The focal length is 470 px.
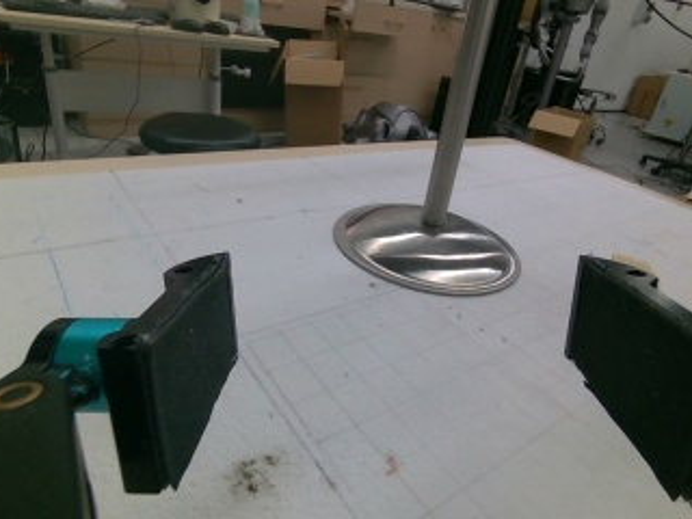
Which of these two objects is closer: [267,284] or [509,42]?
[267,284]

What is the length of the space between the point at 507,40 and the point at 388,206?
1.262 m

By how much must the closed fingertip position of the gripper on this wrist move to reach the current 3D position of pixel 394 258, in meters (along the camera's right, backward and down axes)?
(0.023, -0.222, -0.008)

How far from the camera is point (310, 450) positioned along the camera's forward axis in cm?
19.4

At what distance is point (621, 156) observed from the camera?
327.8 centimetres

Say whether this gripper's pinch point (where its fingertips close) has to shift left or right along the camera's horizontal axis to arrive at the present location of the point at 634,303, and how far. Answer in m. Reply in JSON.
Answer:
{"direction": "right", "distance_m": 0.038}

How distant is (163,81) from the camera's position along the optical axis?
1.867 meters

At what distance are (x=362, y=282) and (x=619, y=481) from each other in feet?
0.579

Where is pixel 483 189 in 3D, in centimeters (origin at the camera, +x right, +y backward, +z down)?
(15.3, -51.8, -7.8)

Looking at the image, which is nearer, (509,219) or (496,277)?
(496,277)

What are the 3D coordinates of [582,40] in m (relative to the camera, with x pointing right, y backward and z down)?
(1.726, -3.351, -1.598)

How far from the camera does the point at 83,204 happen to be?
1.174 ft

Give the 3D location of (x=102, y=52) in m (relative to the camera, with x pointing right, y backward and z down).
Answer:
(-0.982, -1.909, -0.836)

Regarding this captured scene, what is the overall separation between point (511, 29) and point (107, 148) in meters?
1.518

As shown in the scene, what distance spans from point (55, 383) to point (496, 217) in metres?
0.433

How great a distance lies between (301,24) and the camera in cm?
259.3

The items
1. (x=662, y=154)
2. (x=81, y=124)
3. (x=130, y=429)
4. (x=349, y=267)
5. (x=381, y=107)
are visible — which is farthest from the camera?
(x=662, y=154)

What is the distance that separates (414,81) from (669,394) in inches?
131.38

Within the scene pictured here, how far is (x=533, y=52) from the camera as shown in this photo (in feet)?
11.265

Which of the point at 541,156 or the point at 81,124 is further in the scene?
the point at 81,124

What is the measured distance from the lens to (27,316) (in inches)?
9.54

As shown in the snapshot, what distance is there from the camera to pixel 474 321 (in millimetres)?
292

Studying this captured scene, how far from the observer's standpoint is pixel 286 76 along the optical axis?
211.9 cm

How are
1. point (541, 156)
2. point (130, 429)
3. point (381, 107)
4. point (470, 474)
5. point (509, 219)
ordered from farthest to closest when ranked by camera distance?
point (381, 107) > point (541, 156) > point (509, 219) > point (470, 474) > point (130, 429)

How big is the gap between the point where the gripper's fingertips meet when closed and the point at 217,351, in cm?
4.5

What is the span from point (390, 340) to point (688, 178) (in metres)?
3.506

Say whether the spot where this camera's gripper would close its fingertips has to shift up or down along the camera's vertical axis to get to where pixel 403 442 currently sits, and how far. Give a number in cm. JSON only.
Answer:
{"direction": "down", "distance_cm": 7.2}
